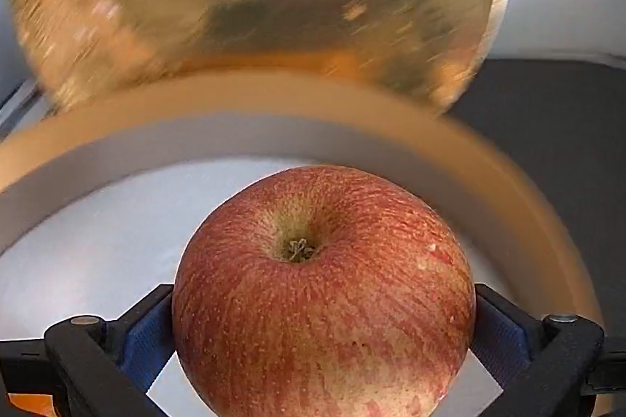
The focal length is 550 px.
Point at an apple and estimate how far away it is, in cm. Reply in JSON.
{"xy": [326, 292], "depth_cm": 10.4}
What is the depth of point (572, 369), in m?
0.073
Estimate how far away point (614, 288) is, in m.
0.259
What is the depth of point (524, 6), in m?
0.476
